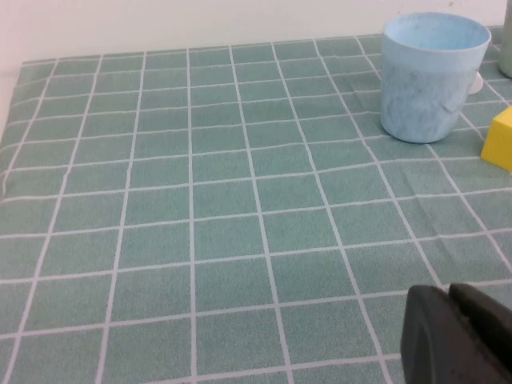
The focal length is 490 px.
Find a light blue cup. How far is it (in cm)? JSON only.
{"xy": [432, 76], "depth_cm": 35.5}
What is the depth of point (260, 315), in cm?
27.6
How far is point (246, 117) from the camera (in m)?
0.45
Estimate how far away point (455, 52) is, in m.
0.34
